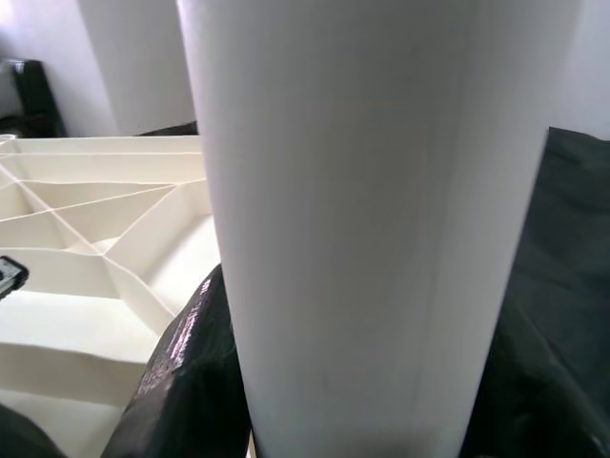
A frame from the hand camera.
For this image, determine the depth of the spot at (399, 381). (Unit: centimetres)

5.4 cm

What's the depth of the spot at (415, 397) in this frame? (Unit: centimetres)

5.5 cm

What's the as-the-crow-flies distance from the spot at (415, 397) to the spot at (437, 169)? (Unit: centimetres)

3.2 cm

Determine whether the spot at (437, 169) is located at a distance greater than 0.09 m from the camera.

No

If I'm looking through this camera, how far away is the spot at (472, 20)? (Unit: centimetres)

4.1 cm

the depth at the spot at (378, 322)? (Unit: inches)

2.0 in

